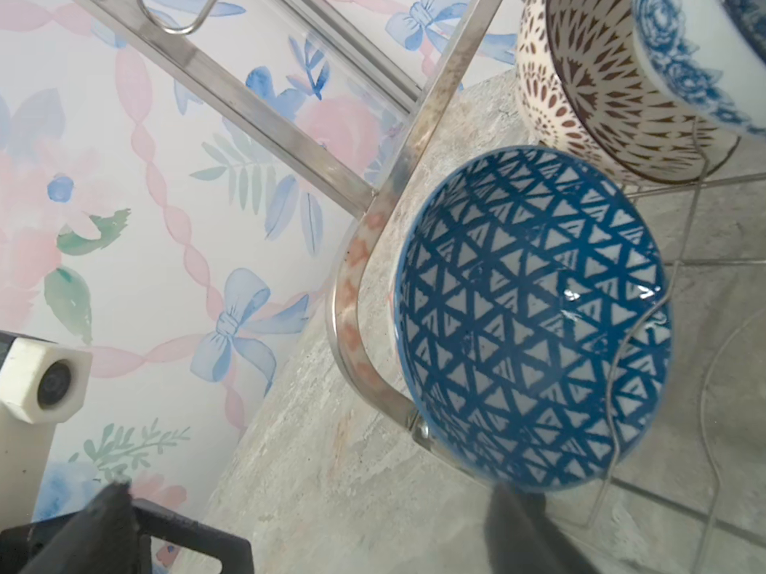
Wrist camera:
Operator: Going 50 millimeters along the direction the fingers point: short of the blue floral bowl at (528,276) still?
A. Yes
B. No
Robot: A.
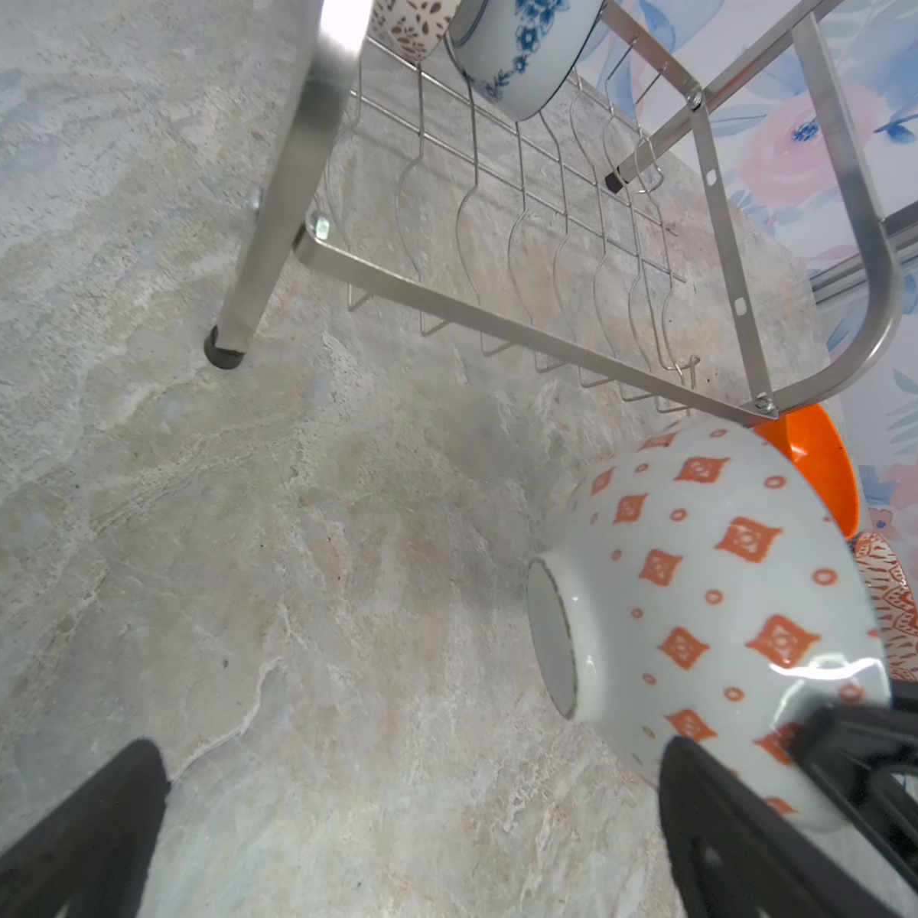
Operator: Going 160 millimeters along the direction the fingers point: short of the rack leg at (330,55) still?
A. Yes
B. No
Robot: B.
